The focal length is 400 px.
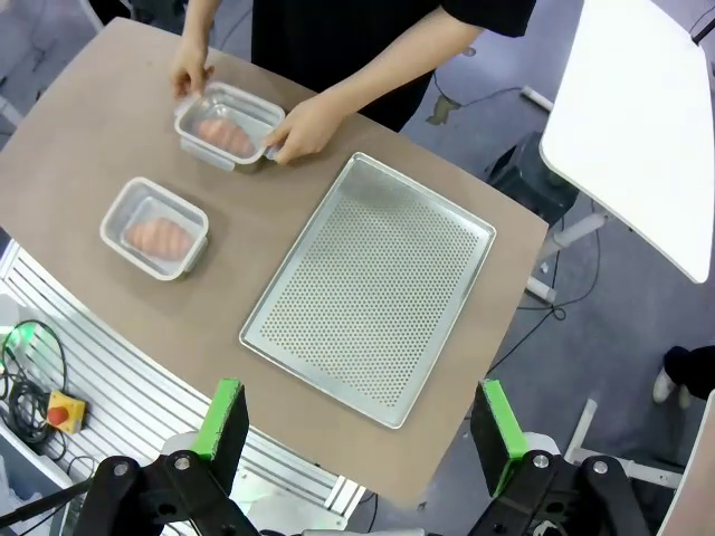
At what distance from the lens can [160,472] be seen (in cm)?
8.6

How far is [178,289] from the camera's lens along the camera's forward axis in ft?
2.160

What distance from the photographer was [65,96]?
721 millimetres

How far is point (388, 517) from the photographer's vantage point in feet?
4.673

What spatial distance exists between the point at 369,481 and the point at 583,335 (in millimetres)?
1430

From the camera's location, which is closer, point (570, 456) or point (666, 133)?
point (666, 133)

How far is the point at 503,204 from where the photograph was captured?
0.749m

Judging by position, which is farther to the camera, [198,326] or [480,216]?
[480,216]

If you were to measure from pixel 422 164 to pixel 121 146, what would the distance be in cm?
61.8

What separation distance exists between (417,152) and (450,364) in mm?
404

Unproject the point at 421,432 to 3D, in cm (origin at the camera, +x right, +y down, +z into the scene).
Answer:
(10.7, 26.6, 64.4)

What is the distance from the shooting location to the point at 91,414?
2.344 feet

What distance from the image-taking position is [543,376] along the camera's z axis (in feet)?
5.178

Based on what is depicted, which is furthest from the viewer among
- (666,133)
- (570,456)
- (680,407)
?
(680,407)

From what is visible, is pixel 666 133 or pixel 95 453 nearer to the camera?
pixel 95 453

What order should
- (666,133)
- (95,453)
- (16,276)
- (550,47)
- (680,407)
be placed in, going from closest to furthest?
(95,453)
(16,276)
(666,133)
(680,407)
(550,47)

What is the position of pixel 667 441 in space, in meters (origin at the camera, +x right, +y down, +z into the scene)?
(1.637, 0.881, 1.556)

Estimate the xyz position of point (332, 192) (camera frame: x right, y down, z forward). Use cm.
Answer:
(-4.7, -14.9, 71.4)

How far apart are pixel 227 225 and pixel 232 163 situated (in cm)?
11.1

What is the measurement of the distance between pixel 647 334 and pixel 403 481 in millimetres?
1735

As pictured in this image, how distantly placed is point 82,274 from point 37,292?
278mm

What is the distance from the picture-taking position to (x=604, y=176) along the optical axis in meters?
0.796

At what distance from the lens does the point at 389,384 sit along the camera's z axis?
65.4 cm
